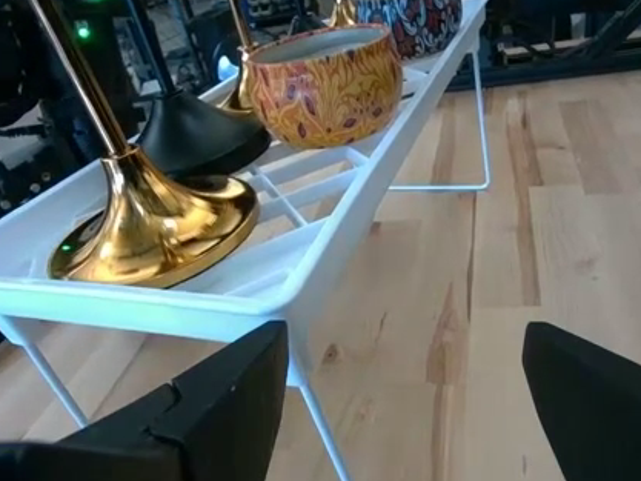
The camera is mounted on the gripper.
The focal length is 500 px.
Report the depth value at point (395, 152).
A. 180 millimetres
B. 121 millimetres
A.
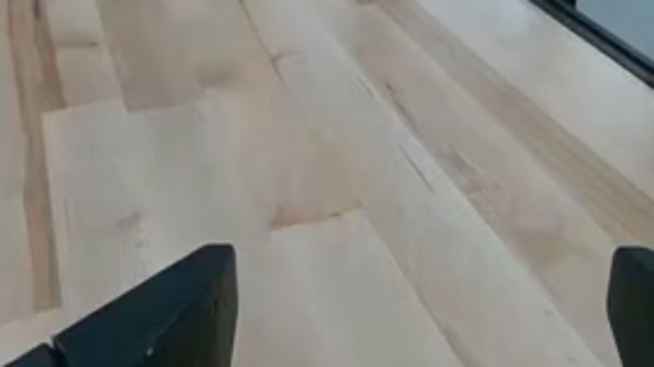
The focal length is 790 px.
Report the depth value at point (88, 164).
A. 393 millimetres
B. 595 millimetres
A.
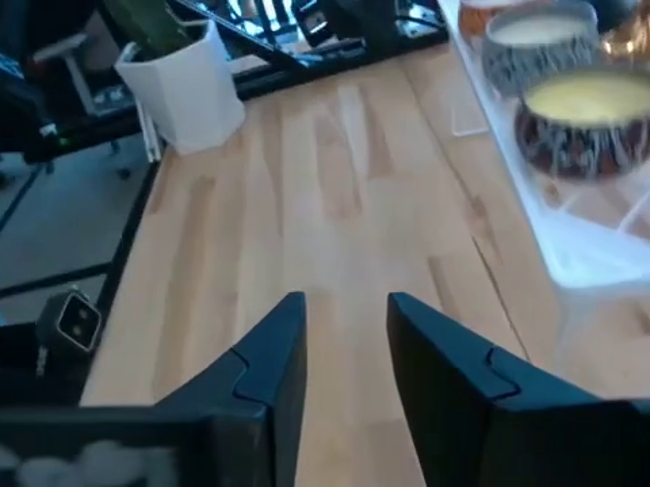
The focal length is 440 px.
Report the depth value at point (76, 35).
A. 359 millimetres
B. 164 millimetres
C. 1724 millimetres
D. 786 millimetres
C.
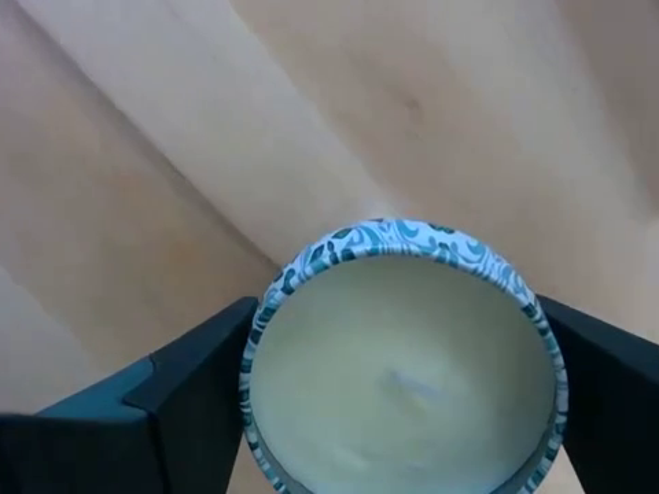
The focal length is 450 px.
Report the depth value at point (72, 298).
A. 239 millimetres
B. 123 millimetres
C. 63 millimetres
B.
